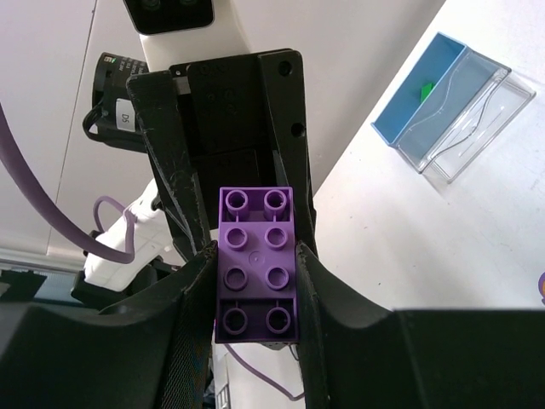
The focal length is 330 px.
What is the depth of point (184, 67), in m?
0.178
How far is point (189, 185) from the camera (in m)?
0.165
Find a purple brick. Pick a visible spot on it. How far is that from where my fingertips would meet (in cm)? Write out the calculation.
Where the fingertips would meet: at (258, 246), depth ≈ 14.9 cm
Purple brick: at (256, 311), depth ≈ 12.8 cm
Ahead = object depth - fingertip depth = 12.8 - 14.9 = -2.1 cm
Right of the fingertips ≈ 0.0 cm
Down from the fingertips ≈ 2.2 cm
Straight-line distance = sqrt(ahead^2 + right^2 + down^2) = sqrt((-2.1)^2 + 0.0^2 + 2.2^2) = 3.0 cm
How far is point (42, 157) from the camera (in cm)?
68.2
